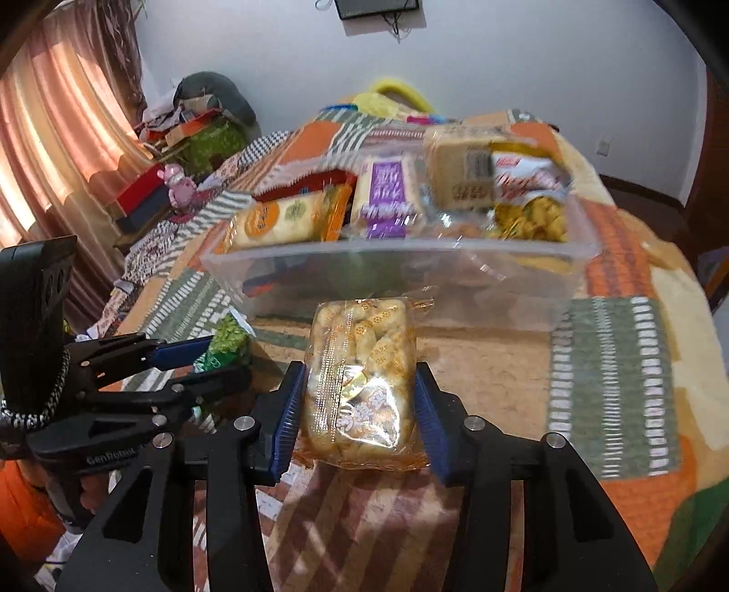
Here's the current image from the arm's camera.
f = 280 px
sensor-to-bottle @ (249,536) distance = Not in view
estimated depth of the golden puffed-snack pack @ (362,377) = 10.9 cm
